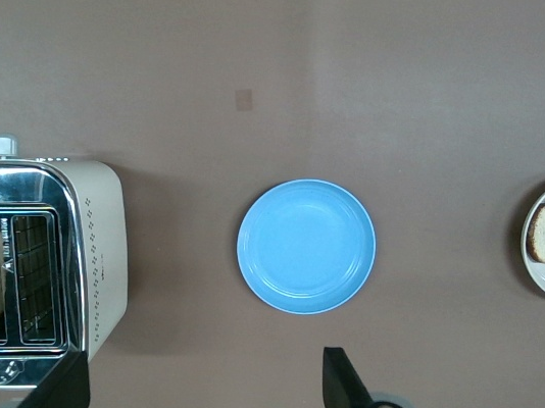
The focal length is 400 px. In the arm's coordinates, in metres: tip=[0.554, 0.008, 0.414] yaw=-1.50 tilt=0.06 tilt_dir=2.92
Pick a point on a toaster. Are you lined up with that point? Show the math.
Toaster: at (57, 208)
Spot straight below the gripper: (231, 210)
Error right in the image ≈ -0.170 m
Error up in the image ≈ 0.031 m
Image right, in the arm's axes = (cos(yaw), sin(yaw)) = (cos(-1.50), sin(-1.50)) = (0.071, -0.997)
Image up, in the arm's axes = (-sin(yaw), cos(yaw)) = (0.997, 0.071)
Move = error right × image right + error up × image up = -0.170 × (0.071, -0.997) + 0.031 × (0.997, 0.071) = (0.019, 0.172) m
Target = tip + move = (0.554, 0.008) + (0.019, 0.172) = (0.573, 0.180) m
Distance to move = √(0.019² + 0.172²) = 0.173 m
Lined up (within 0.02 m)? 0.173 ≥ 0.02, so no
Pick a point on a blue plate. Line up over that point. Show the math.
Blue plate: at (306, 240)
Spot straight below the gripper: (231, 210)
Error right in the image ≈ 0.109 m
Error up in the image ≈ -0.046 m
Image right, in the arm's axes = (cos(yaw), sin(yaw)) = (cos(-1.50), sin(-1.50)) = (0.071, -0.997)
Image up, in the arm's axes = (-sin(yaw), cos(yaw)) = (0.997, 0.071)
Move = error right × image right + error up × image up = 0.109 × (0.071, -0.997) + (-0.046) × (0.997, 0.071) = (-0.038, -0.112) m
Target = tip + move = (0.554, 0.008) + (-0.038, -0.112) = (0.516, -0.104) m
Distance to move = √((-0.038)² + (-0.112)²) = 0.118 m
Lined up already (within 0.02 m)? 0.118 ≥ 0.02, so no
